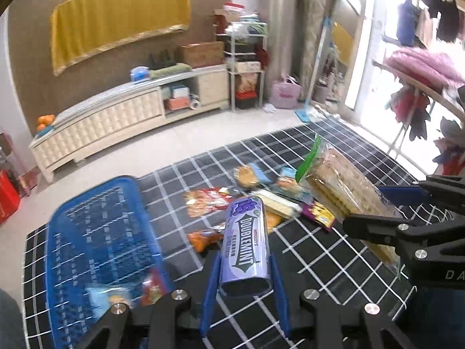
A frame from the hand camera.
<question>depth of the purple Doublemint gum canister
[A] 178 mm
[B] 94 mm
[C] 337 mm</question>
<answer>B</answer>
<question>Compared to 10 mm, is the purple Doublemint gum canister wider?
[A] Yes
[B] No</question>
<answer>A</answer>
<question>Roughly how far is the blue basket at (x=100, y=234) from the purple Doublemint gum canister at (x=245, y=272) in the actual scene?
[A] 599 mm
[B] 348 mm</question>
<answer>B</answer>
